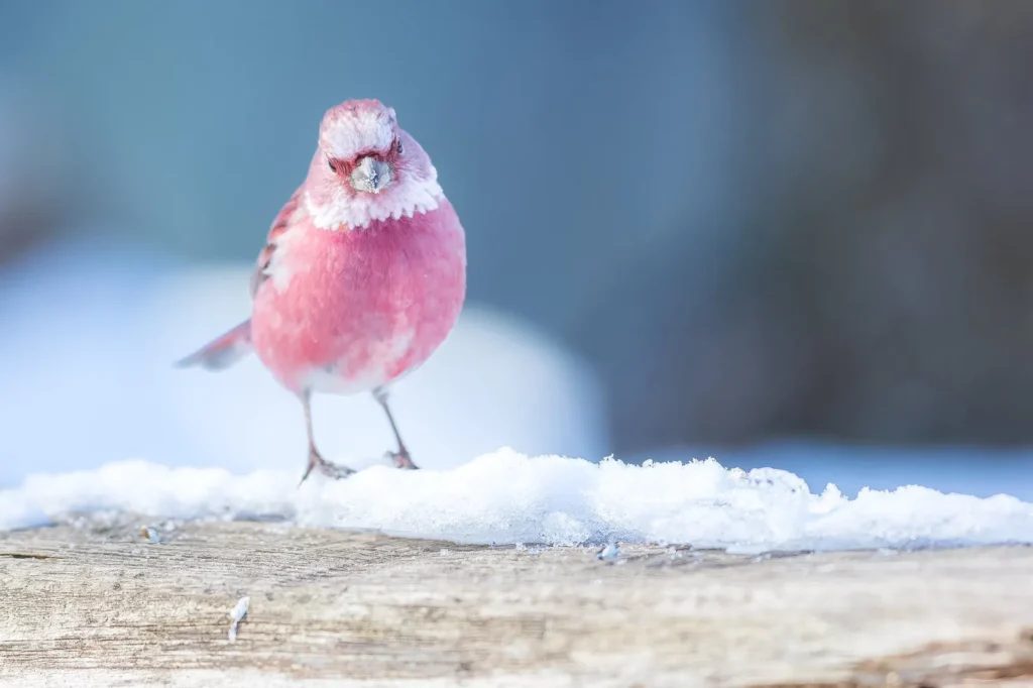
How wide is the bird seen at x=352, y=272, so I know how far to open the claw? Use inches. Answer in JSON. -> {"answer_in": 2.2}
Please tell me the depth of the bird seen at x=352, y=272 as seen from the camera. Use inches. Answer in JSON. -> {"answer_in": 14.9}
